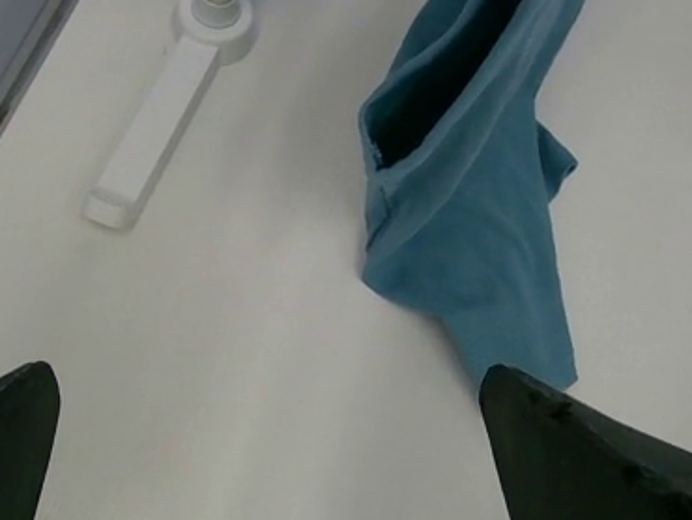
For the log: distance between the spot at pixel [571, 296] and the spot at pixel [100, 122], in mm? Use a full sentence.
The distance from the spot at pixel [571, 296] to the spot at pixel [100, 122] is 349 mm.
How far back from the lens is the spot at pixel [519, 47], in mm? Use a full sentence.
Measured from the camera, the spot at pixel [519, 47] is 291 mm away.
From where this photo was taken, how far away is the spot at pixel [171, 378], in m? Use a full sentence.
The spot at pixel [171, 378] appears at a camera distance of 0.440 m.
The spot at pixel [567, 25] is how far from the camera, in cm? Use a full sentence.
The spot at pixel [567, 25] is at a depth of 47.1 cm.
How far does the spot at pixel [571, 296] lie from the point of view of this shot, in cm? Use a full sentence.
The camera sees the spot at pixel [571, 296] at a depth of 51.5 cm.
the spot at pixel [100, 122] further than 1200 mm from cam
No
